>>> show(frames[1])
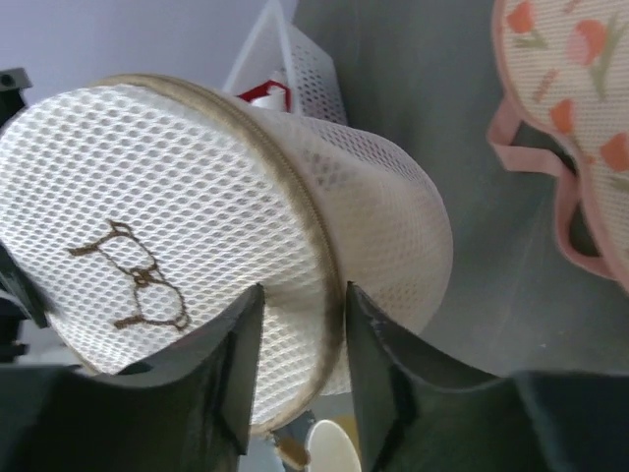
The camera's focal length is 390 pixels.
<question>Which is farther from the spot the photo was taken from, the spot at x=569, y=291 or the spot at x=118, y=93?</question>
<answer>The spot at x=569, y=291</answer>
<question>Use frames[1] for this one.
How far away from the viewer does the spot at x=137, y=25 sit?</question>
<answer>610 millimeters</answer>
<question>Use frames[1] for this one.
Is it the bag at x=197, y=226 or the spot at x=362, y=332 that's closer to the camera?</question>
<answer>The spot at x=362, y=332</answer>
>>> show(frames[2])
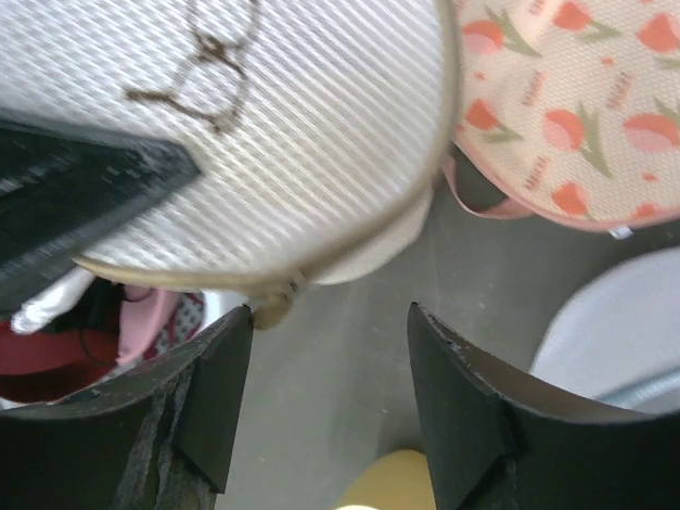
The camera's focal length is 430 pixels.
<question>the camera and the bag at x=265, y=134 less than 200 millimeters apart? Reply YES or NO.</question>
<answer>YES</answer>
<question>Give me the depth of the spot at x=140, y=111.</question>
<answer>136 millimeters</answer>
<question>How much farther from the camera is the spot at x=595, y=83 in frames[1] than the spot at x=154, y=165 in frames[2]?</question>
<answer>102 millimeters</answer>
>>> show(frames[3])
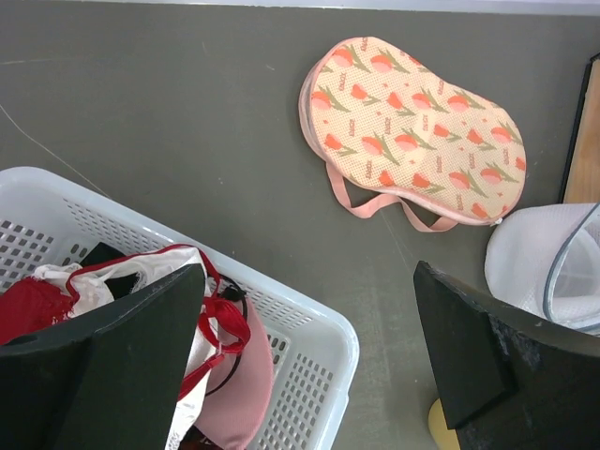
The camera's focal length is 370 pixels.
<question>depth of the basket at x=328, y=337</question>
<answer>343 millimeters</answer>
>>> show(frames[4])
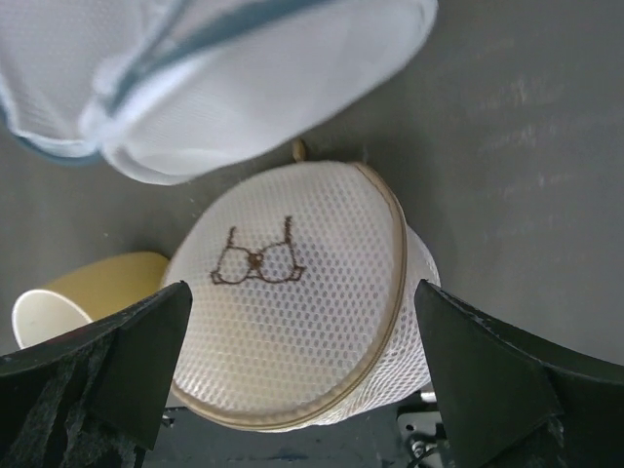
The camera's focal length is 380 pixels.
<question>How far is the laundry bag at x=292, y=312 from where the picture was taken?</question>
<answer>197 millimeters</answer>
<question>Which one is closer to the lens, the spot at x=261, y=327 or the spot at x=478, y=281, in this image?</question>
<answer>The spot at x=261, y=327</answer>
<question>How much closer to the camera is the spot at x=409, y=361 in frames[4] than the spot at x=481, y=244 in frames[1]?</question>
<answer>110 millimeters</answer>
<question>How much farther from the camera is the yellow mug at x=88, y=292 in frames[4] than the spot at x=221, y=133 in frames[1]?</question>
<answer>129 millimeters</answer>
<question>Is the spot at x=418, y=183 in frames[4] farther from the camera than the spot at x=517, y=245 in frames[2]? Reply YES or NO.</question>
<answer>NO</answer>
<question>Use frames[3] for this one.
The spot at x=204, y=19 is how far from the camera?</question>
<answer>468 millimeters</answer>
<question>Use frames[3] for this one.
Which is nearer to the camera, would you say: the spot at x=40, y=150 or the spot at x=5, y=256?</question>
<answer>The spot at x=5, y=256</answer>
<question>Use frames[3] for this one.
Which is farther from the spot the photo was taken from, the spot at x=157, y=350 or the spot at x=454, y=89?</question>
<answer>The spot at x=454, y=89</answer>
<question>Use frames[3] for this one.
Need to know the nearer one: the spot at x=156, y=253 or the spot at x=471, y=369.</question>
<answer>The spot at x=471, y=369</answer>
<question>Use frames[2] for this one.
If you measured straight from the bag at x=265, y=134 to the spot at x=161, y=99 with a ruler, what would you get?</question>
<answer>35 millimeters</answer>
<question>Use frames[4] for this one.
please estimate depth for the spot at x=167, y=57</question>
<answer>125 millimeters</answer>
